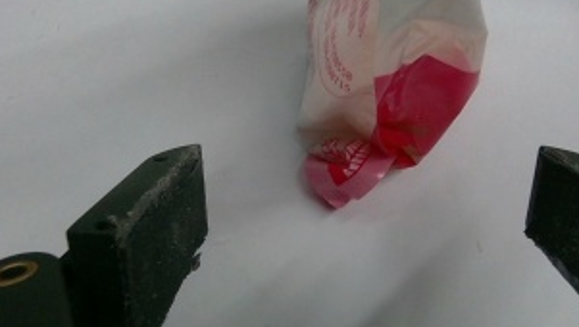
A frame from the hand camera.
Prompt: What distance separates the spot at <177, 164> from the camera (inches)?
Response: 3.5 in.

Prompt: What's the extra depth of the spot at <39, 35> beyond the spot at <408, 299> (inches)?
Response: 2.2 in.

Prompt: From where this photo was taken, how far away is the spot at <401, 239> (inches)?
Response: 5.8 in.

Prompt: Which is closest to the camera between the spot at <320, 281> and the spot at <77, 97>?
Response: The spot at <320, 281>.

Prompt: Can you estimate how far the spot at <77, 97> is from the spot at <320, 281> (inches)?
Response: 4.7 in.

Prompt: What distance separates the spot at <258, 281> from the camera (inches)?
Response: 5.4 in.

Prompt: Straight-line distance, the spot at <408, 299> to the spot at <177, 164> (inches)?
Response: 3.5 in.

